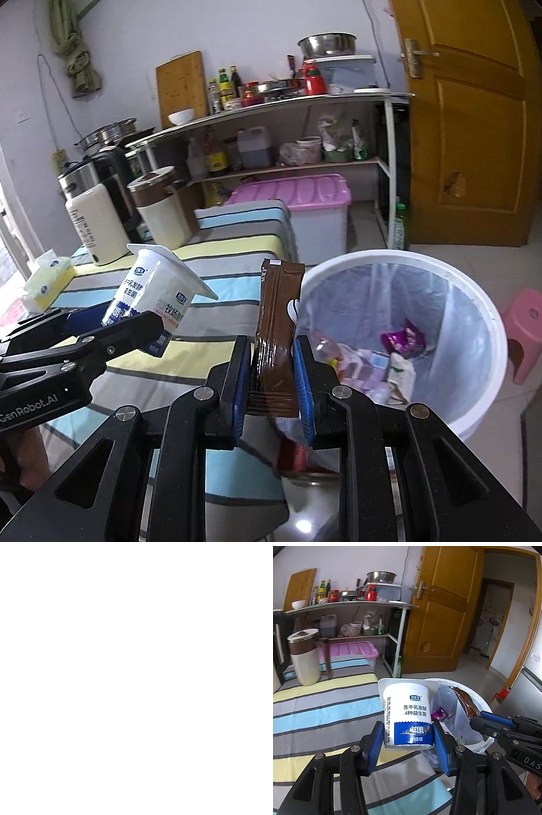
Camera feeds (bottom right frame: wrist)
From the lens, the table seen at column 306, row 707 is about 209 mm away.
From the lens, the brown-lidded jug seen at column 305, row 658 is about 225 mm away.
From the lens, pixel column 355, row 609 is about 1077 mm away.
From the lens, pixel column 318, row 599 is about 767 mm away.
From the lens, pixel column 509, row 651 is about 1757 mm away.
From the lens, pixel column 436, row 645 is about 1353 mm away.
